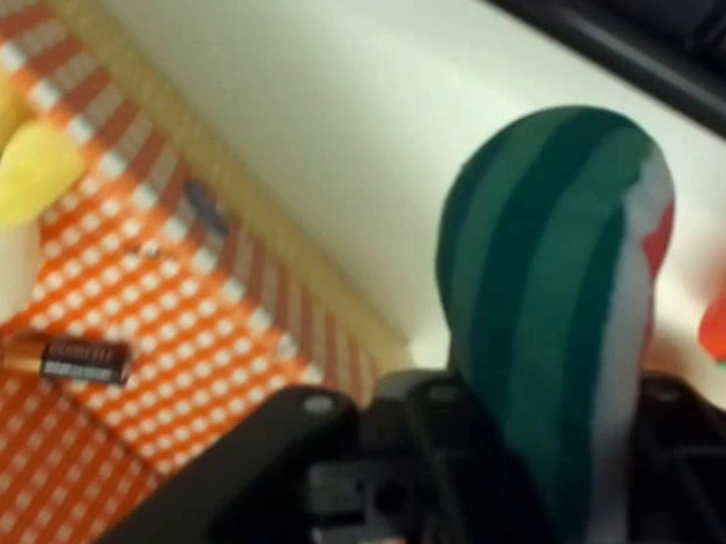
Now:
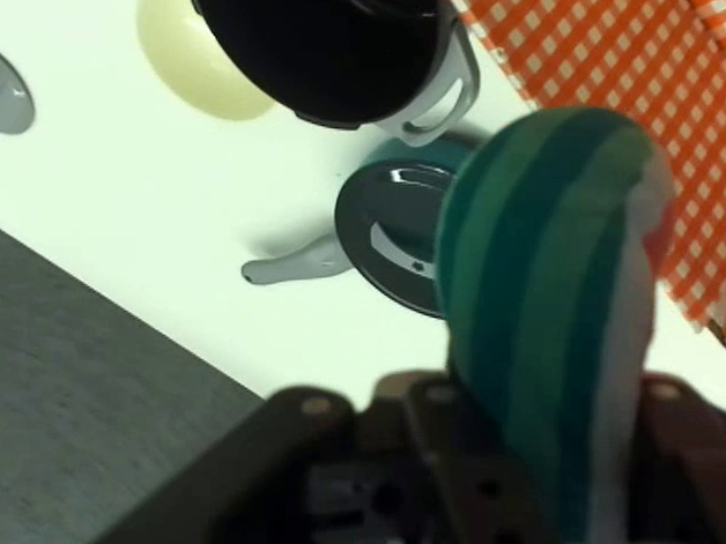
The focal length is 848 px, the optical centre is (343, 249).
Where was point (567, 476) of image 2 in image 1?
on the gripper
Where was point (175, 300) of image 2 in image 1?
out of view
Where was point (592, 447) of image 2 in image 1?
on the gripper
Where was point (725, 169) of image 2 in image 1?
hidden
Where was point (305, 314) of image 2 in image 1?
out of view
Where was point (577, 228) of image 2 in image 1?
moved
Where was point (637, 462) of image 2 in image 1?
on the gripper
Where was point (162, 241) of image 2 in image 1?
out of view
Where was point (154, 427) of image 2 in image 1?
out of view
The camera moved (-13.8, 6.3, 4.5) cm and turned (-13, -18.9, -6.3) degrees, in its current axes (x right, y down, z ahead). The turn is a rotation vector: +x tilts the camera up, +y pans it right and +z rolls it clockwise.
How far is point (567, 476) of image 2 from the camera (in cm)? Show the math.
Same point in image 1: it moves with the camera, so can't triangulate
Depth ~ 12.0 cm
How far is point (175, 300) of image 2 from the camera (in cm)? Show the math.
Same point in image 1: out of view, so can't triangulate
Depth ~ 66.3 cm
